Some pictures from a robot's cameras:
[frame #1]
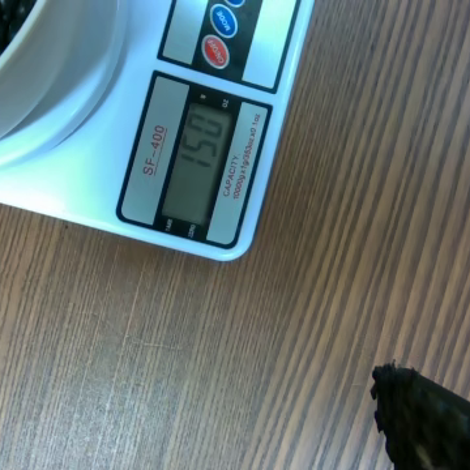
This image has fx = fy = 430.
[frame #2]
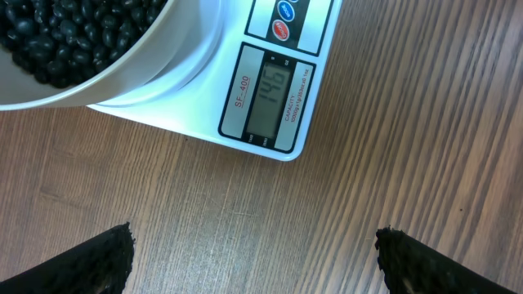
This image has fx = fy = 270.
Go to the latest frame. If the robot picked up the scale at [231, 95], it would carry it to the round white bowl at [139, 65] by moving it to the left in the frame.
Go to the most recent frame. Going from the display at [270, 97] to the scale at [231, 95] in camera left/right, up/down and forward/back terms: 1 inch to the left, 0 inches up and 0 inches back.
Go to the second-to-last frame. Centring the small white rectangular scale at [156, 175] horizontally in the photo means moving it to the right.
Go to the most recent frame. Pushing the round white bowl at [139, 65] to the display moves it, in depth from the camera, farther
